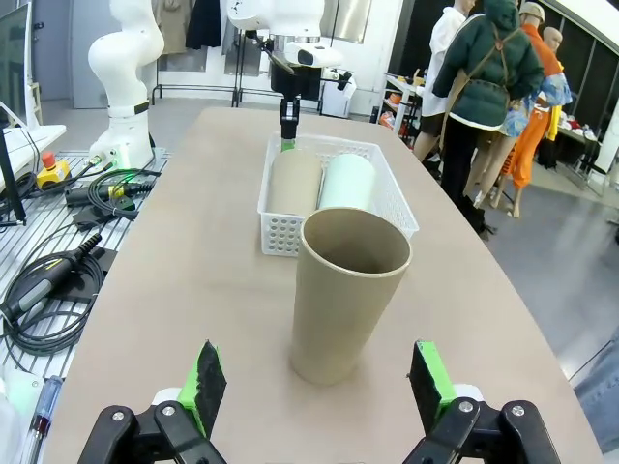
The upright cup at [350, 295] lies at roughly 24.2cm from the camera.
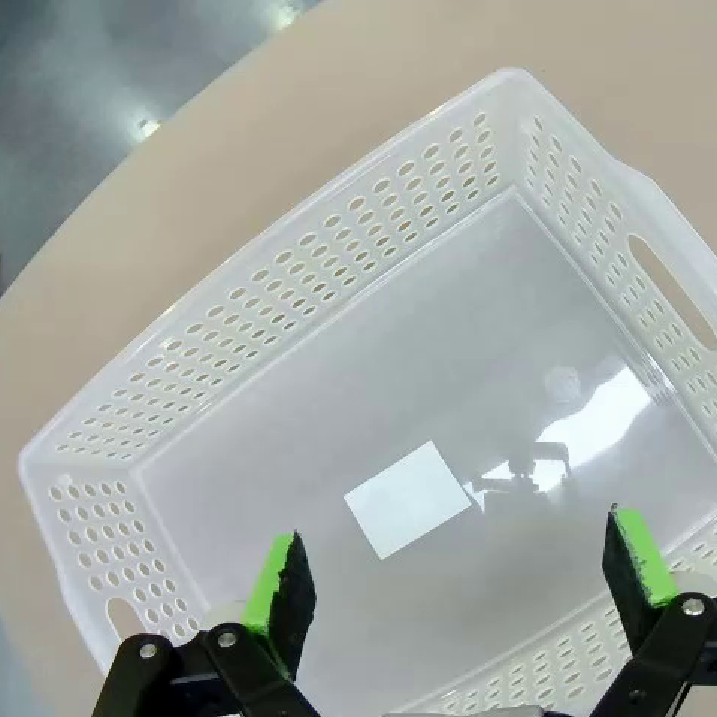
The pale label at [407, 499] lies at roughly 24.1cm from the camera.
